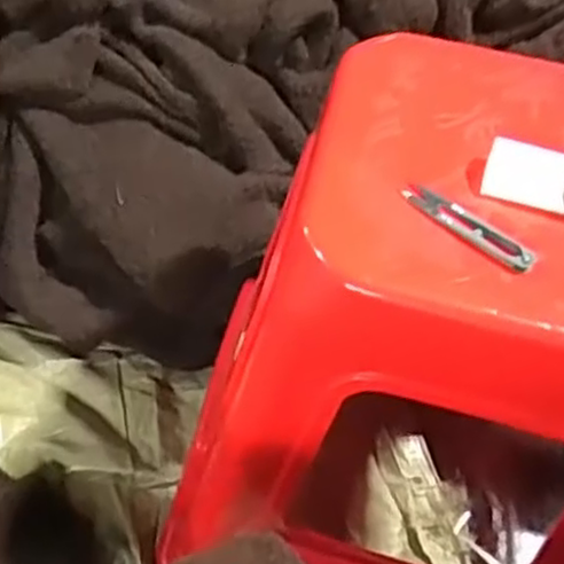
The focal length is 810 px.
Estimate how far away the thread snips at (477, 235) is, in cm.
55.4
